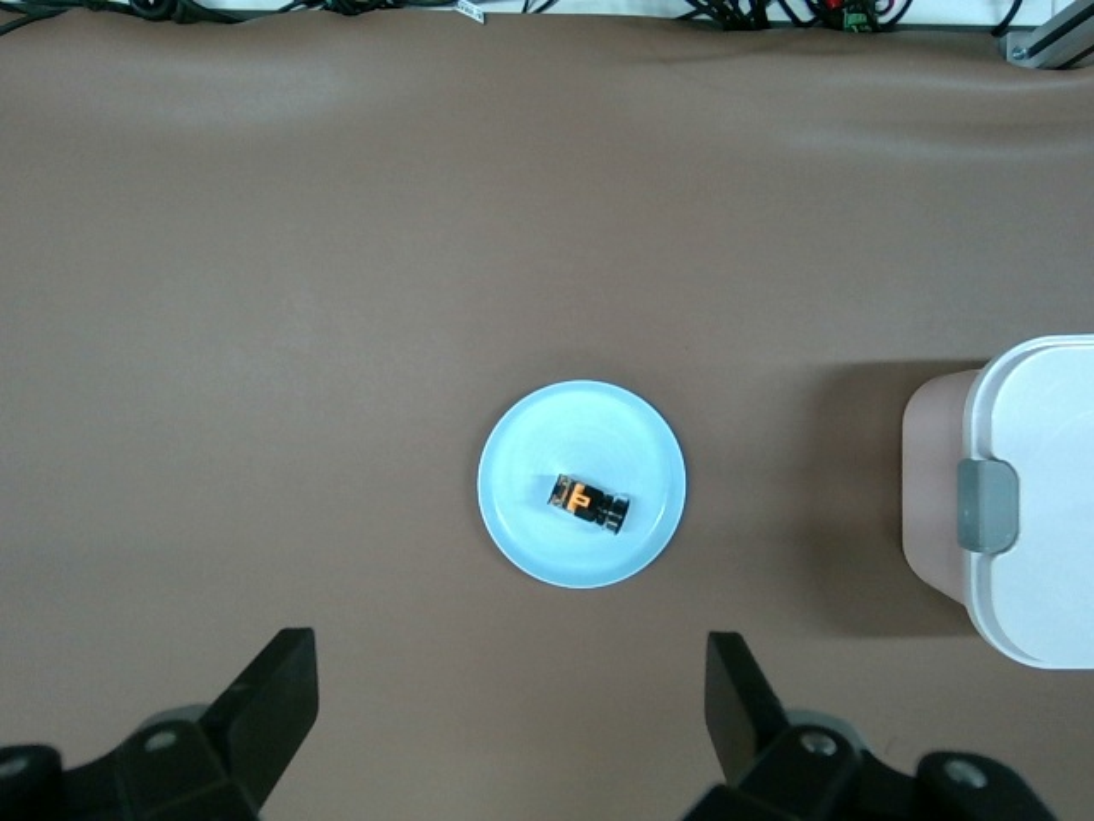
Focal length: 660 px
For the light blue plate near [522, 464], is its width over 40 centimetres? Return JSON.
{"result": false}

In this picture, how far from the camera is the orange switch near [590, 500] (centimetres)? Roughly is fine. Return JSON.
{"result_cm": 57}

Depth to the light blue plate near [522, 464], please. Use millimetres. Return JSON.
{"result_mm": 604}

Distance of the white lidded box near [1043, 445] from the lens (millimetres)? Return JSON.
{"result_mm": 459}

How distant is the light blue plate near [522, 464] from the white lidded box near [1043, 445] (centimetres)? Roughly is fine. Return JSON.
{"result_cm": 40}

